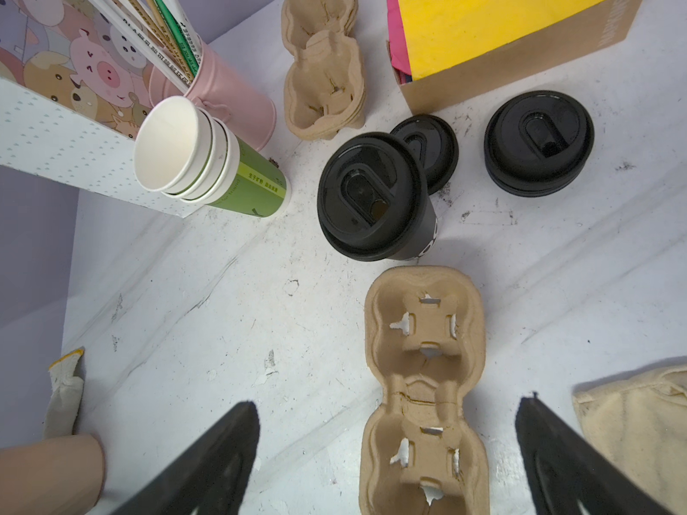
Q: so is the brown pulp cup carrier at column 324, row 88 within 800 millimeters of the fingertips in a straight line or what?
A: Yes.
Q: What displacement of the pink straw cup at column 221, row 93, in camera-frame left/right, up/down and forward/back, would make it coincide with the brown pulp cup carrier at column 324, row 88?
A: Right: 118 millimeters / up: 18 millimeters / forward: 24 millimeters.
